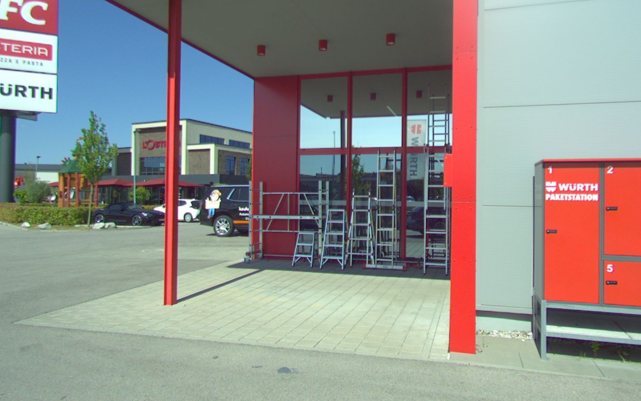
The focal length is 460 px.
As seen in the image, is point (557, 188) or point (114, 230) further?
point (114, 230)

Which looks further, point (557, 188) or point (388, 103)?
point (388, 103)

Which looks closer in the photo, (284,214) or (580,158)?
(580,158)

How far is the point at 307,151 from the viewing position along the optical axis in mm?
9942

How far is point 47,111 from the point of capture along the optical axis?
139ft

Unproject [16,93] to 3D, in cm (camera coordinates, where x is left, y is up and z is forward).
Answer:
(2689, 924, 4123)

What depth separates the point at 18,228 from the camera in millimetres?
24712

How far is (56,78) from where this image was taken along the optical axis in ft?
139

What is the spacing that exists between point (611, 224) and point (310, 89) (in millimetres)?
8611

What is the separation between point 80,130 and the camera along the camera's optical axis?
2385 cm

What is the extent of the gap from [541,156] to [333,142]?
19.0 feet

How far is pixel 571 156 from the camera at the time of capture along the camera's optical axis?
4.36 m

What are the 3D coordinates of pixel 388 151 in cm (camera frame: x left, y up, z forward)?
(-141, 99, 939)

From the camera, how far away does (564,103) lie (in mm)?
4363

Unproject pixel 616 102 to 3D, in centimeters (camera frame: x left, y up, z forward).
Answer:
(-284, 91, 423)

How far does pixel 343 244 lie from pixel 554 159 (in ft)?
17.6

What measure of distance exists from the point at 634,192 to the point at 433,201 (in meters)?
4.78

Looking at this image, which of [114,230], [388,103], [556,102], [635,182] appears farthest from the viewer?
[114,230]

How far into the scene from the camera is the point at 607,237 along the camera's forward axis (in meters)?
3.70

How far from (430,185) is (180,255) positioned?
21.6ft

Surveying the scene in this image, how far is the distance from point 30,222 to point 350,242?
25.2m

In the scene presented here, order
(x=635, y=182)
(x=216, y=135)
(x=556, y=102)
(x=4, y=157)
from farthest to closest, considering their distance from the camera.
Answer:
(x=216, y=135) → (x=4, y=157) → (x=556, y=102) → (x=635, y=182)

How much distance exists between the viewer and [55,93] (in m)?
42.4
